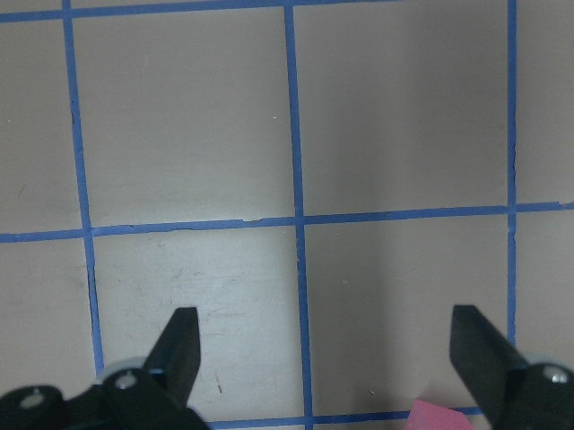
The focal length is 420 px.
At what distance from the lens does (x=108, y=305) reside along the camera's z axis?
468 mm

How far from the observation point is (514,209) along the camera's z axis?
0.465 meters

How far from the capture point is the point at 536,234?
0.467 meters

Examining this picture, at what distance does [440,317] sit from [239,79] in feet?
1.144

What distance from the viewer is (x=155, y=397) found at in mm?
91

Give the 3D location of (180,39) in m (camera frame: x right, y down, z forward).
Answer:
(-0.117, -0.191, 0.450)

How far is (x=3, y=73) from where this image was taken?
0.450 metres

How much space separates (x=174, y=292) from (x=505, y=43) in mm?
458

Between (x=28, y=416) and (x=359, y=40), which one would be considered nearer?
(x=28, y=416)

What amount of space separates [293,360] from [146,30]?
15.76 inches

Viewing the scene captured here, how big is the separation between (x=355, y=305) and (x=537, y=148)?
268mm

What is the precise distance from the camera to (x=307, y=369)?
1.561 ft

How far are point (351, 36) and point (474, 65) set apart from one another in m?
0.139

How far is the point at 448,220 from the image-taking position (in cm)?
46.6

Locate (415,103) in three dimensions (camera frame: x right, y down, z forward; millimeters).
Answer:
(139, -124, 457)

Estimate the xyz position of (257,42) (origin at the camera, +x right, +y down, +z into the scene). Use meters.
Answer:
(-0.034, -0.189, 0.451)

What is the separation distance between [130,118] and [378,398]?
0.421m

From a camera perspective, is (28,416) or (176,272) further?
(176,272)

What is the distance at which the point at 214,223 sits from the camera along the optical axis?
46.4 cm

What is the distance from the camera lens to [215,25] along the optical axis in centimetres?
44.9
